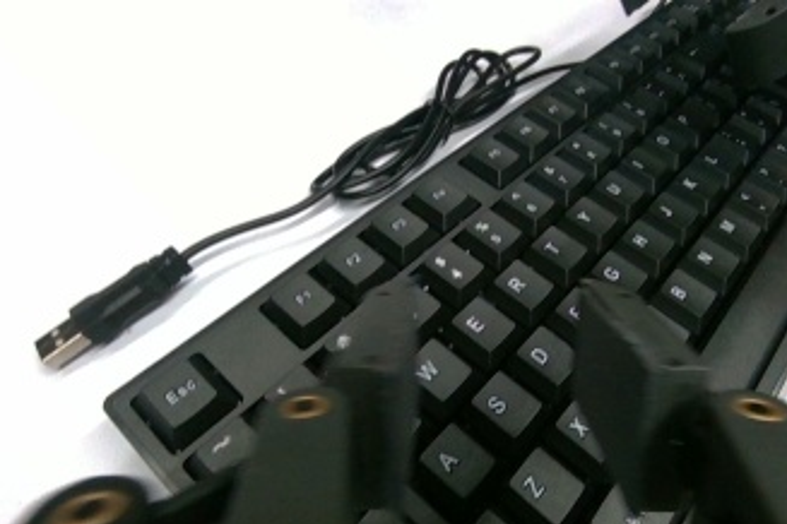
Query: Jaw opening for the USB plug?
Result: 0.5 in
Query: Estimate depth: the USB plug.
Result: 5.9 in
